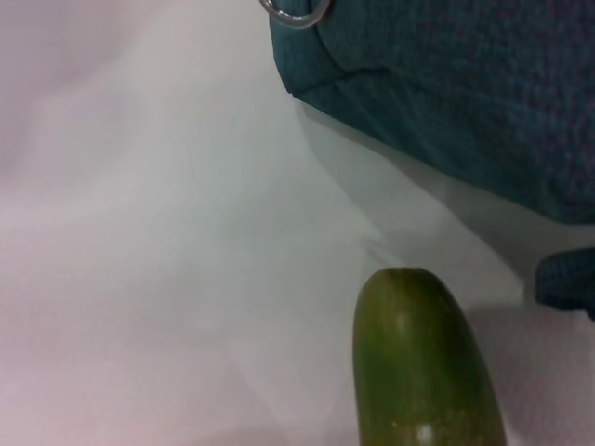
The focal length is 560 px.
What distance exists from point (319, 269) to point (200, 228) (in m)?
0.050

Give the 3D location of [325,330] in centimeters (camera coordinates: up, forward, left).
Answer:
(-3.9, 21.0, -0.8)

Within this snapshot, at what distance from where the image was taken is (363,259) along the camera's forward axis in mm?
219

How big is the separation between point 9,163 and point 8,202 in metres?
0.017

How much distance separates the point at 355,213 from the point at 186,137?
0.078m

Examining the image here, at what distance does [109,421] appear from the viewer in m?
0.198

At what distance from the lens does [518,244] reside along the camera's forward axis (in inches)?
8.72

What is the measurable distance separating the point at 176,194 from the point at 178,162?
14 millimetres

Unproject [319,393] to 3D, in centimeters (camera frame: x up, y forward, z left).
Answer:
(-6.0, 20.3, -0.6)

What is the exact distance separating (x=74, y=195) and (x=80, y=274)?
0.033 meters

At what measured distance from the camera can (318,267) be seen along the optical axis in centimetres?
21.8

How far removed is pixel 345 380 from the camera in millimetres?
204

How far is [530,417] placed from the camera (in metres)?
0.200

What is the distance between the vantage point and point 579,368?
0.205m

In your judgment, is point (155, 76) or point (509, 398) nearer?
point (509, 398)

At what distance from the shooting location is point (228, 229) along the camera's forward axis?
0.223 m

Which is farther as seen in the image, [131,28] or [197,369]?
[131,28]

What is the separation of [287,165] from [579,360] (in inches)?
5.21

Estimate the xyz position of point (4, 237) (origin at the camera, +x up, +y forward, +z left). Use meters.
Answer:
(-0.004, 0.220, 0.116)

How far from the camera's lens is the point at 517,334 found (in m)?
0.210
